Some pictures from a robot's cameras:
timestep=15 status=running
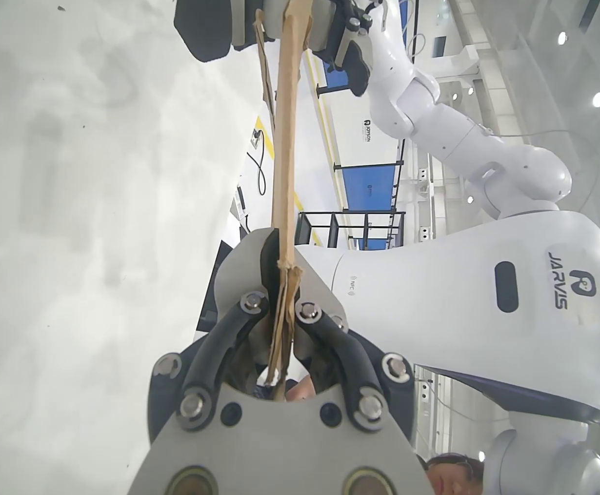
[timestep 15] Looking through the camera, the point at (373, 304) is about 43 centimeters away.
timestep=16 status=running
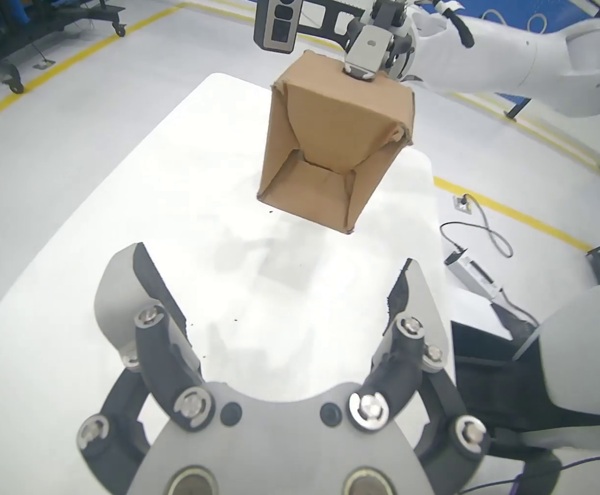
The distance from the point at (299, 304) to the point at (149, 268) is 26 centimeters.
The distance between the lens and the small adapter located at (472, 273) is 119 centimeters.
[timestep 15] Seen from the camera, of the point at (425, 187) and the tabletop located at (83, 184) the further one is the point at (425, 187).
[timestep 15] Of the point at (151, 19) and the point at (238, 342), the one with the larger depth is the point at (151, 19).
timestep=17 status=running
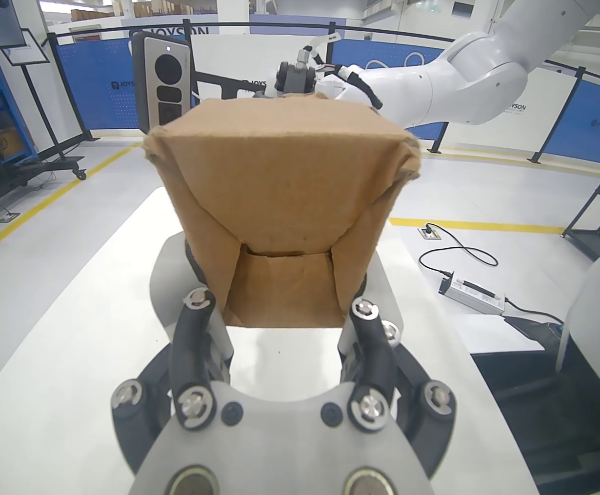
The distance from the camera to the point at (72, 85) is 233 centimeters.
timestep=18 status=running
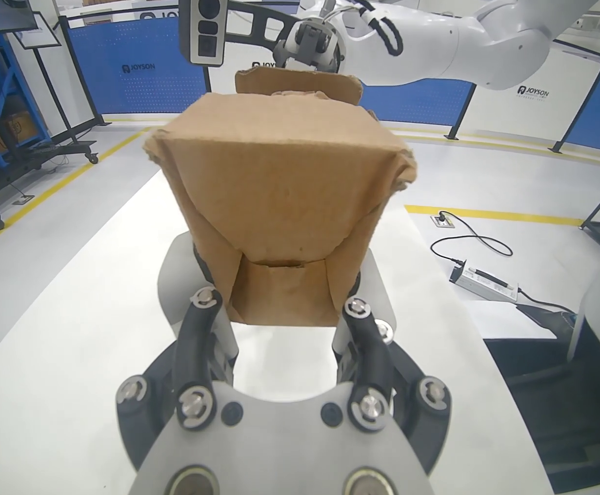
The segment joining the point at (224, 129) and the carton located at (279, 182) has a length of 2 centimeters.
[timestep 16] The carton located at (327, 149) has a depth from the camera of 14 centimeters.
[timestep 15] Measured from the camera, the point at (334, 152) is 393 centimeters away.
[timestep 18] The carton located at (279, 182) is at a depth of 7 centimeters.
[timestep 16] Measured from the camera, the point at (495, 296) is 116 centimeters away.
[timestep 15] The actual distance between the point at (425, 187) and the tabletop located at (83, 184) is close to 559 centimeters.
